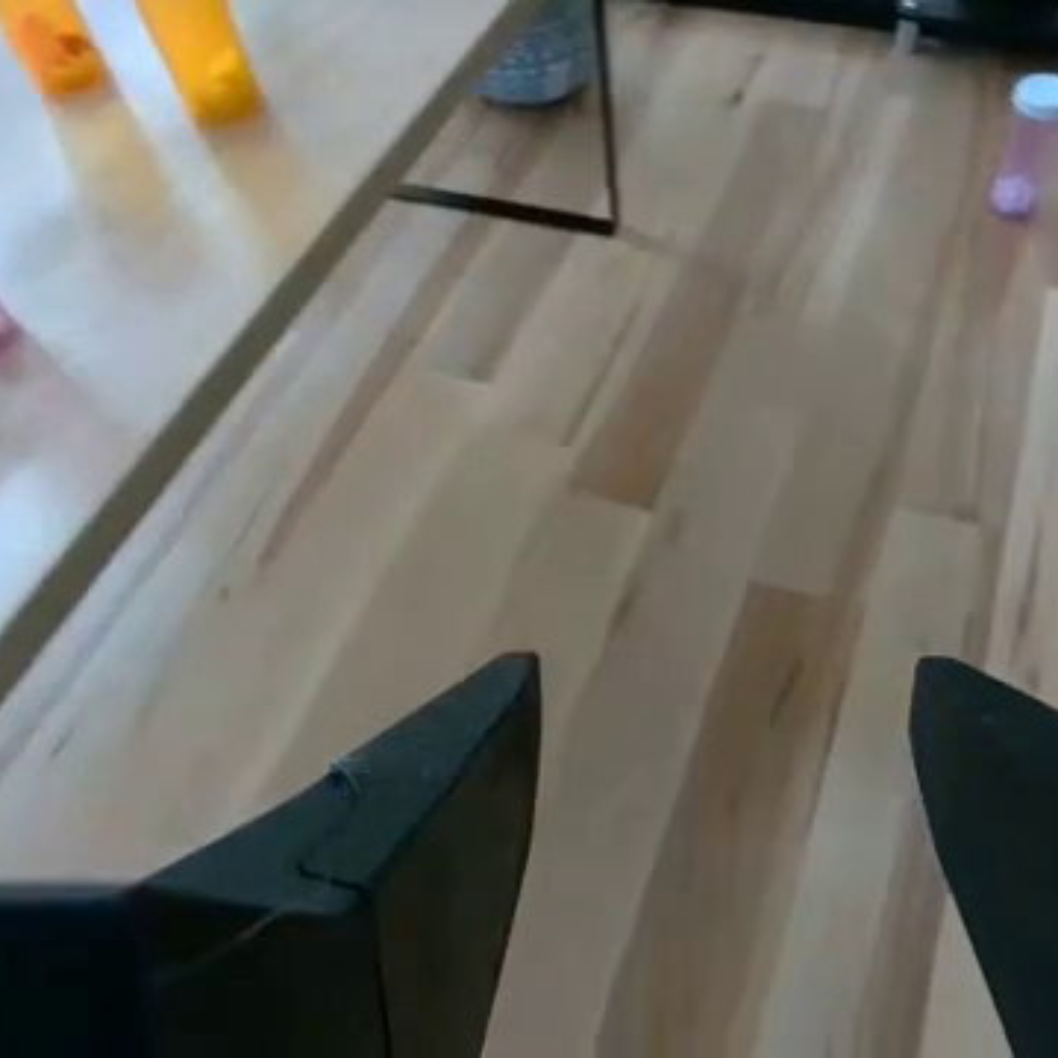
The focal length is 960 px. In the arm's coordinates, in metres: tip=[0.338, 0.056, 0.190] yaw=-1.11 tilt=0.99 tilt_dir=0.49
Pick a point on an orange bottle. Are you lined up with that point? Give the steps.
Orange bottle: at (48, 42)
Spot straight below the gripper: (732, 1023)
Offset right in the picture ≈ -0.197 m
Offset up in the picture ≈ 0.243 m
Picture right, in the arm's axes = (cos(yaw), sin(yaw)) = (cos(-1.11), sin(-1.11)) = (0.445, -0.896)
Picture up, in the arm's axes = (-sin(yaw), cos(yaw)) = (0.896, 0.445)
Move = offset right × picture right + offset up × picture up = -0.197 × (0.445, -0.896) + 0.243 × (0.896, 0.445) = (0.130, 0.285) m
Goal = tip + move = (0.338, 0.056) + (0.130, 0.285) = (0.468, 0.341) m
Distance to move = √(0.130² + 0.285²) = 0.313 m
Lined up (within 0.02 m)? 0.313 ≥ 0.02, so no
